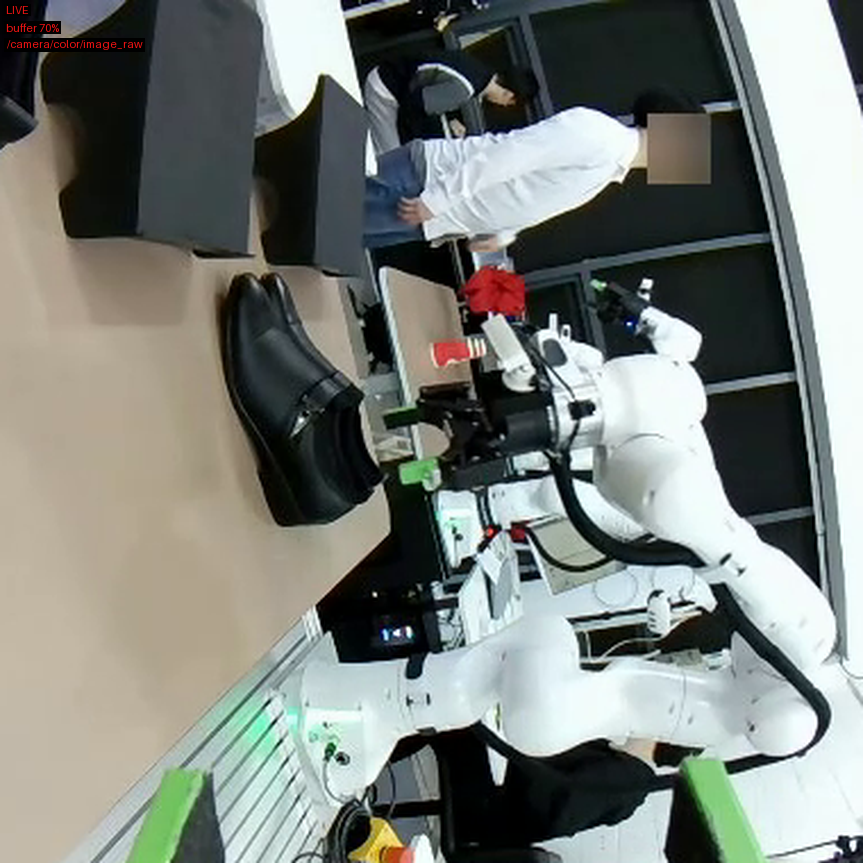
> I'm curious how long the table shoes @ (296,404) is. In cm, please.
26.7 cm.
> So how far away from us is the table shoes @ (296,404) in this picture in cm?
80.2 cm.
